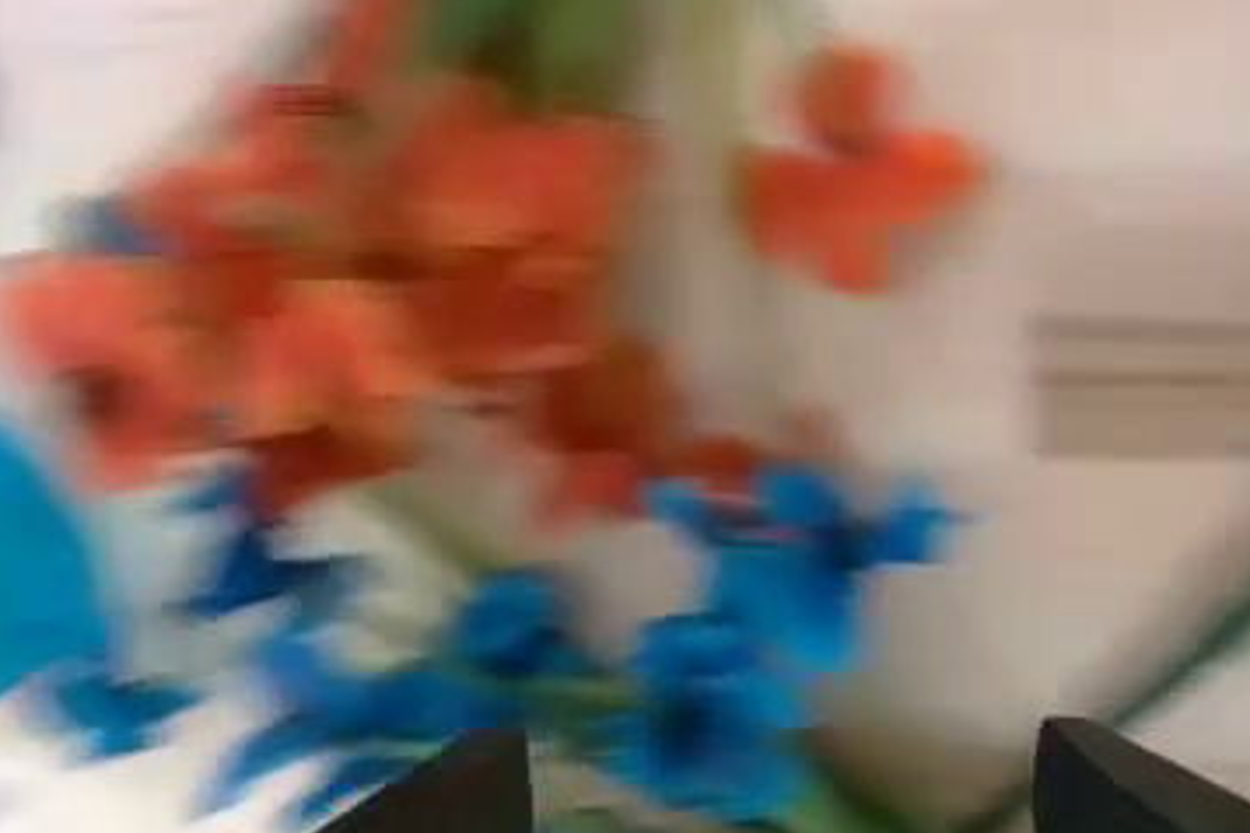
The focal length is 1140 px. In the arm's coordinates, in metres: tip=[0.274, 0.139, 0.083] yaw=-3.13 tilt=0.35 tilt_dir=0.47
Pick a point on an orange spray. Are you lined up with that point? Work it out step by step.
Orange spray: pixel (390, 264)
Going straight down, the gripper lands at: (930, 428)
Error right in the image ≈ -0.093 m
Error up in the image ≈ 0.021 m
Image right, in the arm's axes = (cos(yaw), sin(yaw)) = (cos(-3.13), sin(-3.13)) = (-1.000, -0.012)
Image up, in the arm's axes = (-sin(yaw), cos(yaw)) = (0.012, -1.000)
Move = error right × image right + error up × image up = -0.093 × (-1.000, -0.012) + 0.021 × (0.012, -1.000) = (0.093, -0.020) m
Target = tip + move = (0.274, 0.139) + (0.093, -0.020) = (0.367, 0.119) m
Length of the move = √(0.093² + (-0.020)²) = 0.095 m
Lined up (within 0.02 m)? 0.095 ≥ 0.02, so no
